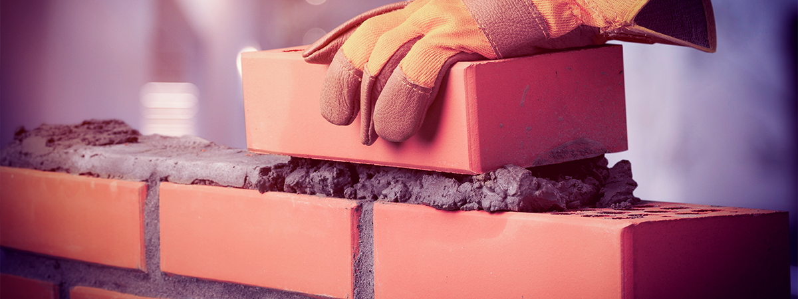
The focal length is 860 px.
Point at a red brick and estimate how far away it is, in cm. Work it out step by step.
Location: (459, 115)
Edge pixels: (248, 115), (625, 109)
Apparent size = sqrt((625 - 248)^2 + (115 - 109)^2) = 377 px
Actual size: about 24.0 cm
Depth = focal length * actual size / apparent size = 860 * 24.0 / 377 = 54.7 cm
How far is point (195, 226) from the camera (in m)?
0.632
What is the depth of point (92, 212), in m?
0.687
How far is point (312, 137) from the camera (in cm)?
58.4
